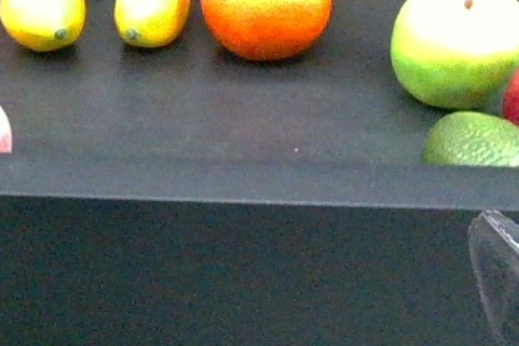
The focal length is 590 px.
Sideways adjustment for the green apple @ (459,42) in inches? Leave out the unit. Use signs: + is right. Answer: 6.1
For this image, determine the depth of the green apple @ (459,42). Report lengths in inches. Leave out the unit. Answer: 13.4
